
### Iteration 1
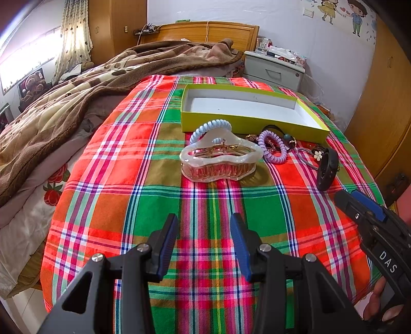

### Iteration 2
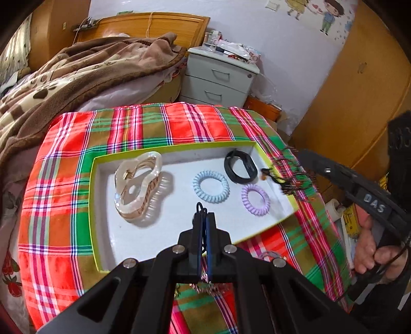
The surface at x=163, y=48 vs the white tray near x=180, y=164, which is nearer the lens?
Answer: The white tray near x=180, y=164.
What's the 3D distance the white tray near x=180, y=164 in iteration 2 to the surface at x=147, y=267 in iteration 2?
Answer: 0.191 m.
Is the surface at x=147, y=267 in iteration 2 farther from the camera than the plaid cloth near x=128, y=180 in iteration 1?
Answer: No.
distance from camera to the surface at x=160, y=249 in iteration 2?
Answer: 0.165 m.
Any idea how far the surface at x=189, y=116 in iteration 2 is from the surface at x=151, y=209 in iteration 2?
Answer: 0.218 m.
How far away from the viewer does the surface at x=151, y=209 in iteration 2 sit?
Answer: 0.192 m.
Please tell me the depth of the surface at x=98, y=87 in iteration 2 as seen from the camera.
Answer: 0.355 m.
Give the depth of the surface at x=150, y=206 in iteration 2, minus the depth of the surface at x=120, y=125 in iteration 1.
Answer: -0.050 m.
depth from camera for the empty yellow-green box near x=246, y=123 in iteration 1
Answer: 0.223 m.
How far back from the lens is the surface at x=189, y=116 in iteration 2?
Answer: 0.322 m.
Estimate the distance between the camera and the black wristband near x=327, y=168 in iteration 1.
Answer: 0.152 m.
